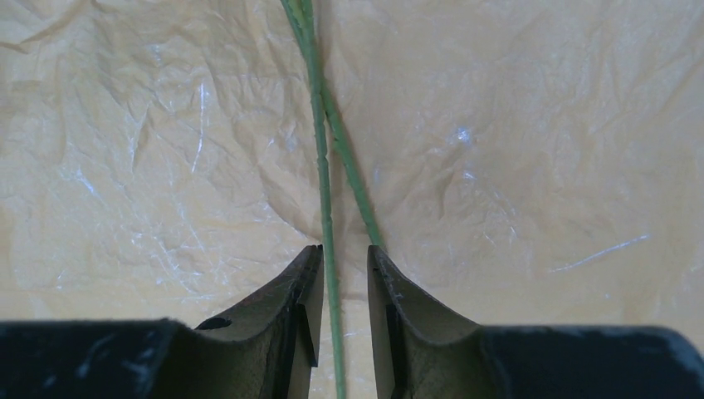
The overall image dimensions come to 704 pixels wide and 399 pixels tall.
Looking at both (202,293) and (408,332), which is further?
(202,293)

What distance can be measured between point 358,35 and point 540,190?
0.107 m

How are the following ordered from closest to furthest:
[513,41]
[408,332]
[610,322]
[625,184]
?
[408,332] < [513,41] < [625,184] < [610,322]

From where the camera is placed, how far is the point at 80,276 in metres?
0.184

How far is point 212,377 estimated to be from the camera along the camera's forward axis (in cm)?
4.4

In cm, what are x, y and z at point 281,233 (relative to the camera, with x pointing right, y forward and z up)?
(-3.5, 17.7, -1.6)

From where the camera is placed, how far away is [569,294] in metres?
0.182

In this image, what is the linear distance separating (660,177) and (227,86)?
0.198 metres

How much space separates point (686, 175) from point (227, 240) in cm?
21.7

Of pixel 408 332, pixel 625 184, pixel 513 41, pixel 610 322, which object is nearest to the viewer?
pixel 408 332

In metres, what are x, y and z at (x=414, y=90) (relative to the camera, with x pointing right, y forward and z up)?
(0.027, 0.152, 0.047)

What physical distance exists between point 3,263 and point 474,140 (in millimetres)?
238

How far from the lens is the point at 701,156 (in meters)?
0.157

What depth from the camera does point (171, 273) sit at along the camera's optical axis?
7.27 inches

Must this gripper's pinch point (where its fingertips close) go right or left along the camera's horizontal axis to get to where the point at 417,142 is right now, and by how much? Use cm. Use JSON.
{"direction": "right", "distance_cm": 3.3}

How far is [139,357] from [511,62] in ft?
0.520

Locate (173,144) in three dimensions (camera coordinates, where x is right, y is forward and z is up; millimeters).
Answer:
(-80, 161, 26)

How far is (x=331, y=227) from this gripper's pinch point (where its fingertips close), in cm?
2.6

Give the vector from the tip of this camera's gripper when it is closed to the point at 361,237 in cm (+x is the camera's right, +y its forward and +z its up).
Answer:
(0.9, 2.6, 0.3)

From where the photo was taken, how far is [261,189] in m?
0.169

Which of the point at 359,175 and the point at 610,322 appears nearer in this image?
the point at 359,175

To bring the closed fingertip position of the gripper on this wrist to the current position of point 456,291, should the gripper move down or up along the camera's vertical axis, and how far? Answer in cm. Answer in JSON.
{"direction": "down", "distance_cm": 2.5}

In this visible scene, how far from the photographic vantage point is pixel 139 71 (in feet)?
0.496

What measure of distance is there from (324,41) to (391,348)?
122mm

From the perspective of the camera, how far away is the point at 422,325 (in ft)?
0.229

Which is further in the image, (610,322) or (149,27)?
(610,322)

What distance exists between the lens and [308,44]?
0.478ft
